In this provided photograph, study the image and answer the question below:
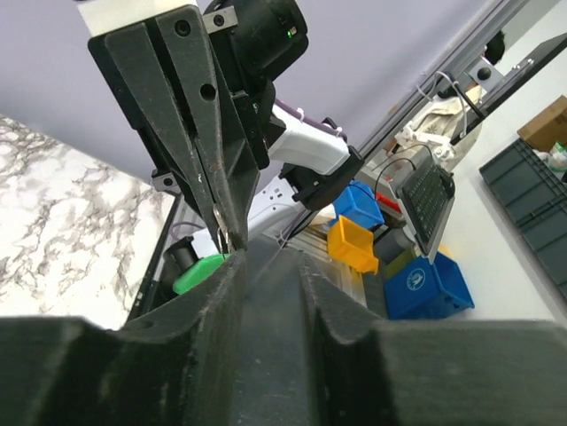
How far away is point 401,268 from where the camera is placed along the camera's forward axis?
2.705 m

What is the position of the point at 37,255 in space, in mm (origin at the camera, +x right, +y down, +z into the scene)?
(-421, 64, 582)

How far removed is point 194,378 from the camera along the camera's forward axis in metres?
0.066

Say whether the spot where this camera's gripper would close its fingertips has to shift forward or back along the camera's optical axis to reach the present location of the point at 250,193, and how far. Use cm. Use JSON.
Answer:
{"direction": "forward", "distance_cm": 5.8}

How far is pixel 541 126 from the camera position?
2.313 m

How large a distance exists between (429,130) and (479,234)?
3.934ft

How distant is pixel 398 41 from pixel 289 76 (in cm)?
21.2

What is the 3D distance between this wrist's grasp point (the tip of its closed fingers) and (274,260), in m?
0.770

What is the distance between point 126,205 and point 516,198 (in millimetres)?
2423

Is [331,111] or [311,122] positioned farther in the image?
[331,111]

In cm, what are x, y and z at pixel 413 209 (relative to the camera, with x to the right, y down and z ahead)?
(25.0, -1.6, 68.0)

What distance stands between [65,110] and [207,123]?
2.423 ft

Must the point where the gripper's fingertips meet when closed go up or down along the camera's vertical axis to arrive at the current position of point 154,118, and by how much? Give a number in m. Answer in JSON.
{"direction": "up", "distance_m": 0.069}

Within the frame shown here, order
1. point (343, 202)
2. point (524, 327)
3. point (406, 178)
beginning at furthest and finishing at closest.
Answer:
point (343, 202), point (406, 178), point (524, 327)

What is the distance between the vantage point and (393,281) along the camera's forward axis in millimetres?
2560

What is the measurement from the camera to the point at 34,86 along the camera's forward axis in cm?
70.8

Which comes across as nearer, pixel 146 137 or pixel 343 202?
pixel 146 137

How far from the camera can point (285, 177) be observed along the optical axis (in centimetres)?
57.3

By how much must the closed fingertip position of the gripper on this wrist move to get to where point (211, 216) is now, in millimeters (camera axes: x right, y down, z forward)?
(-29, -19, 16)

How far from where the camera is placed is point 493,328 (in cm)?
3.3

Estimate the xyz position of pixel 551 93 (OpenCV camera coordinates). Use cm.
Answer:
(189.5, -88.1, 244.8)

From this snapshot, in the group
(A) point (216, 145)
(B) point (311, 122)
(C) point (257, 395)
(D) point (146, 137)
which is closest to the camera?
(A) point (216, 145)

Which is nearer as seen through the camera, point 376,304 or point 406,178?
point 406,178

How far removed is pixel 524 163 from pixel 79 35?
8.568 ft

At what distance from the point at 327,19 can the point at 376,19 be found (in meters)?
0.086

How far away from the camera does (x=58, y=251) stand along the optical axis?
0.606m

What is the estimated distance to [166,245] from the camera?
74.6 cm
